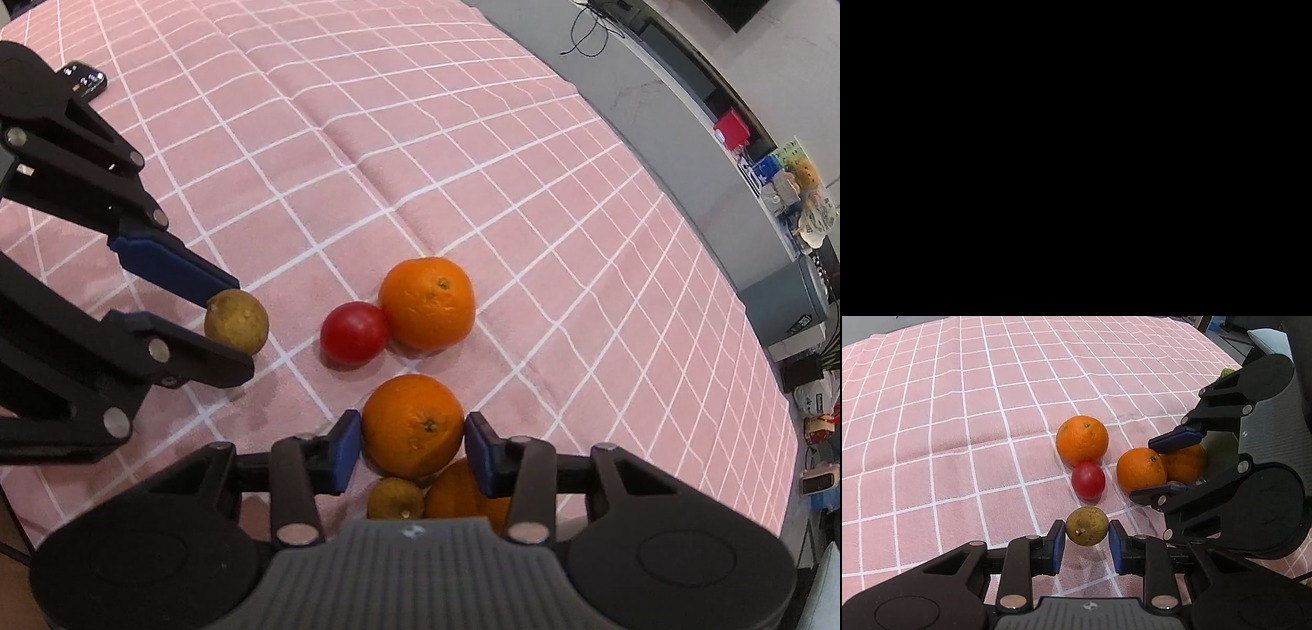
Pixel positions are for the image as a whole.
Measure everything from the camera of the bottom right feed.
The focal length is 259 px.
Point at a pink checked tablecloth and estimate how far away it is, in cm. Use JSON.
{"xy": [950, 407], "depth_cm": 24.4}
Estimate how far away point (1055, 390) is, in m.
0.29
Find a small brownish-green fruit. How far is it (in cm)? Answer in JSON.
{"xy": [1087, 526], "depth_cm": 15.0}
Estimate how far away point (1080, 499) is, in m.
0.21
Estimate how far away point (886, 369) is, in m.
0.26
